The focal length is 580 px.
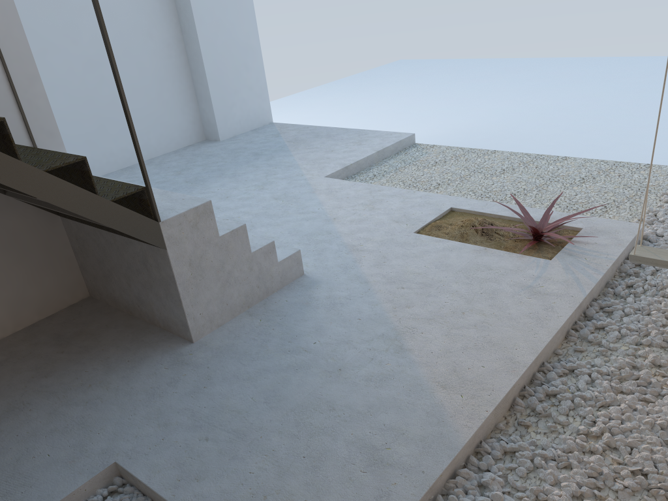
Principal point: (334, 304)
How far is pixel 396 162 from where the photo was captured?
6.11 meters

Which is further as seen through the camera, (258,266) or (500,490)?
(258,266)

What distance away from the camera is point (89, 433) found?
267 cm

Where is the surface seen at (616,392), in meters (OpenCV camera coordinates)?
(1.30, 0.40, 2.65)

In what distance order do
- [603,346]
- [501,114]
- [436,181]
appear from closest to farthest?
[603,346] → [436,181] → [501,114]

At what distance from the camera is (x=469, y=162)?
229 inches

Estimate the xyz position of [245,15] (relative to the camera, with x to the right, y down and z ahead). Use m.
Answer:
(-1.11, -3.63, 7.24)

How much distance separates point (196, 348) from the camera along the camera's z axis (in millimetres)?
3201

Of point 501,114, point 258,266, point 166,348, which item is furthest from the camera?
point 501,114

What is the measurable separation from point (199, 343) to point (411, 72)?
13.5 meters

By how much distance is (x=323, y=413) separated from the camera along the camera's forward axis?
260 cm

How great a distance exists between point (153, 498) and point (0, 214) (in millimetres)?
2057

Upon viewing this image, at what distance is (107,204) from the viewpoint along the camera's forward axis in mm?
2651

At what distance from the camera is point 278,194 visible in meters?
5.32

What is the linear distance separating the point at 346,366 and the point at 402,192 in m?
2.52

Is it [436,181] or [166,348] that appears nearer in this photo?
[166,348]

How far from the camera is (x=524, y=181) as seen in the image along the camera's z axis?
519 centimetres

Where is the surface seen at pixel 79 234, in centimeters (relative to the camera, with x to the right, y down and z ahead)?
(-157, -44, 357)

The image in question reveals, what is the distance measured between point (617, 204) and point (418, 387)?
2835 millimetres

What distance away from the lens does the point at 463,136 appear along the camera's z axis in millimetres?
9072

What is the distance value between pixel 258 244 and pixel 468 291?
1.29m

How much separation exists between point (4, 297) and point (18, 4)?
3671 millimetres

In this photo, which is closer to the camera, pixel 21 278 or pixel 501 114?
pixel 21 278
